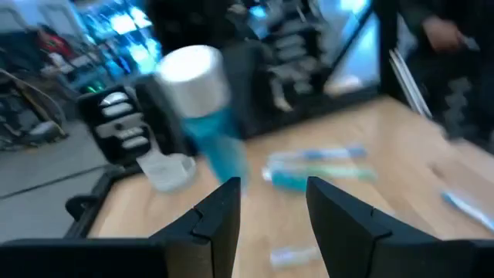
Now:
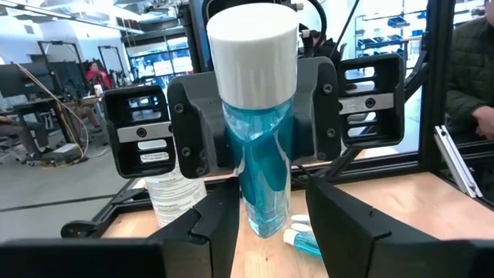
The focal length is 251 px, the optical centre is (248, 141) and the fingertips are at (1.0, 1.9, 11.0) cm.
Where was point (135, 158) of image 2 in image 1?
[118, 147]
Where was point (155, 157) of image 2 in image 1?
[135, 141]
